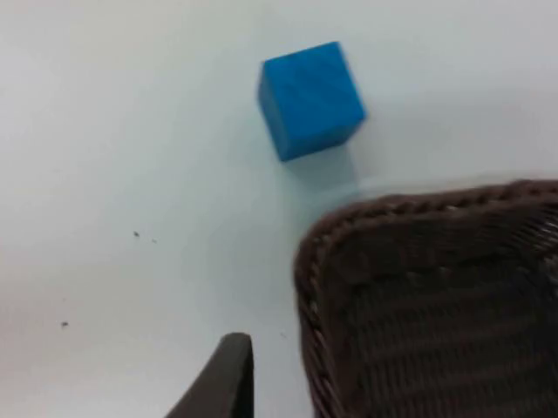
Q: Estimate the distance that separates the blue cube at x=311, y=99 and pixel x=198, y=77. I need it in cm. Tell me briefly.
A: Best guess: 8.8 cm.
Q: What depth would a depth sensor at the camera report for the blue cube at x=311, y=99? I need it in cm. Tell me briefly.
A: Depth: 30.5 cm.
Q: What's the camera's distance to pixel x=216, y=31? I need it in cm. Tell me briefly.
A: Estimated at 35.7 cm.
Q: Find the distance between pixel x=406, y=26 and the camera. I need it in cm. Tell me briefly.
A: It's 37.8 cm away.
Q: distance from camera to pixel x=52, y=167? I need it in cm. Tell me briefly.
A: That's 32.7 cm.
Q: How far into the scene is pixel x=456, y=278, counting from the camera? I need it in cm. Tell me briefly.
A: Depth: 33.5 cm.
